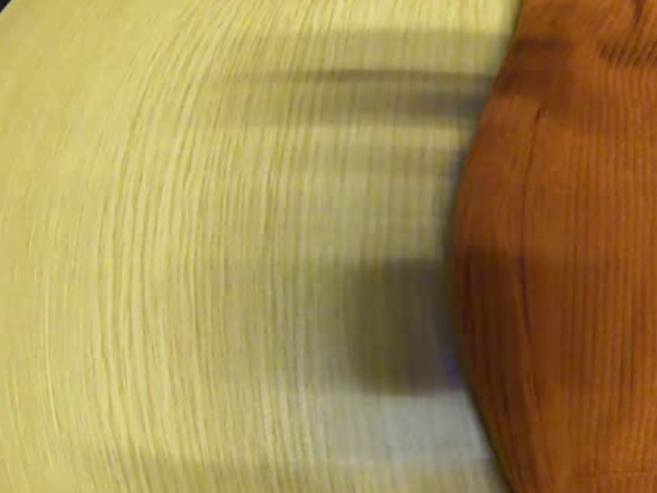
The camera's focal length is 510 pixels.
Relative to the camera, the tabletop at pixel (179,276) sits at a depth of 0.153 m.
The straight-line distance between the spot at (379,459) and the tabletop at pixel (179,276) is 0.086 m.
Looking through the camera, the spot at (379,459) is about 0.129 m away.
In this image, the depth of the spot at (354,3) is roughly 0.172 m.
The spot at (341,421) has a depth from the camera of 0.133 m.
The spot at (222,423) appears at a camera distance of 0.140 m.
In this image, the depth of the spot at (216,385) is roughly 0.143 m.
